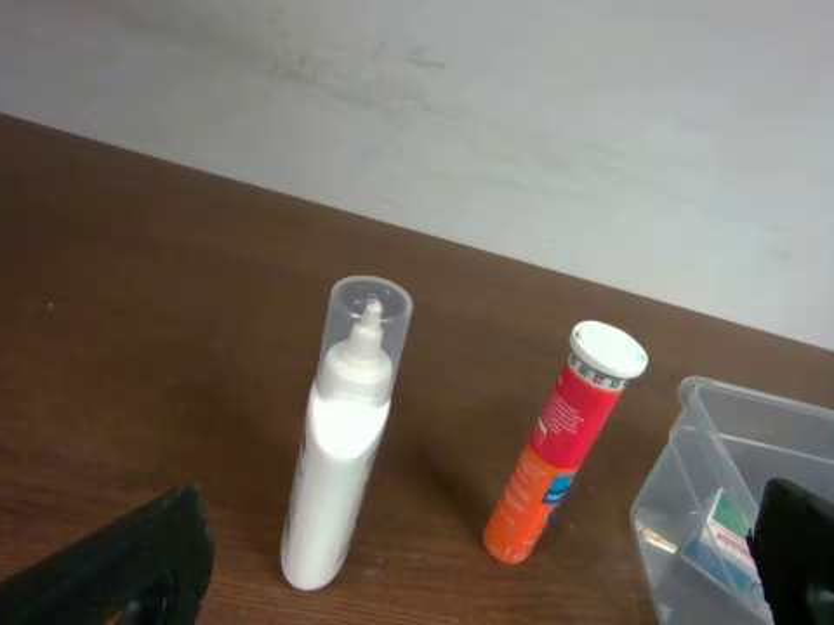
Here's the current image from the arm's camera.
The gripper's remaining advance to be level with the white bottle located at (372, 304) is 11 centimetres.
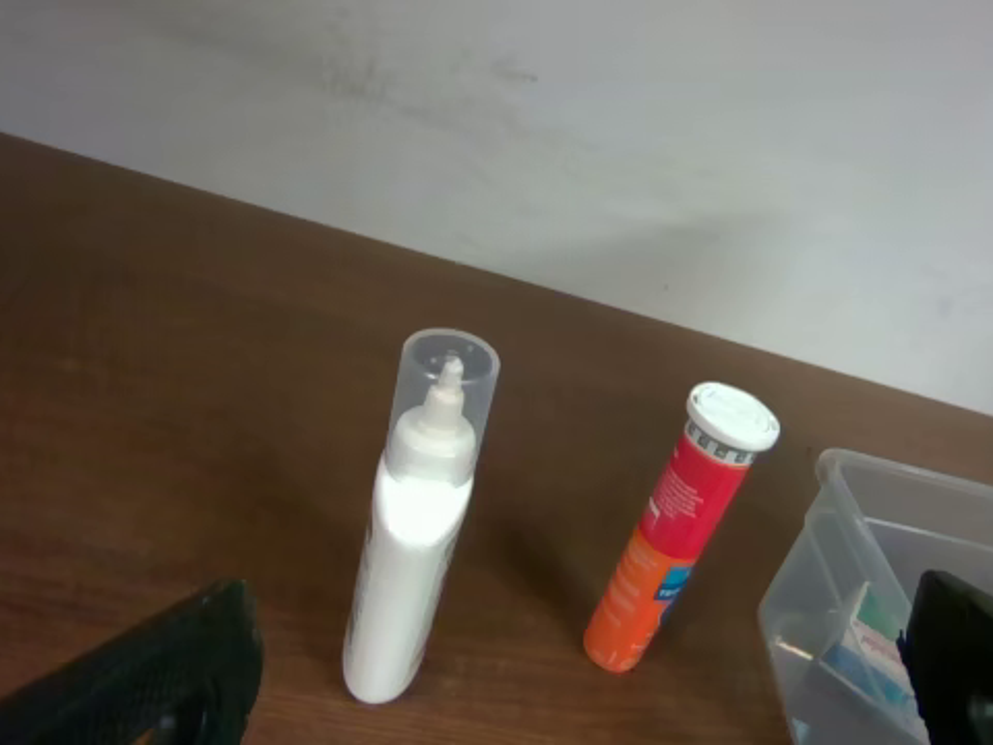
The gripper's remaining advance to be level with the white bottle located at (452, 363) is 11 centimetres.
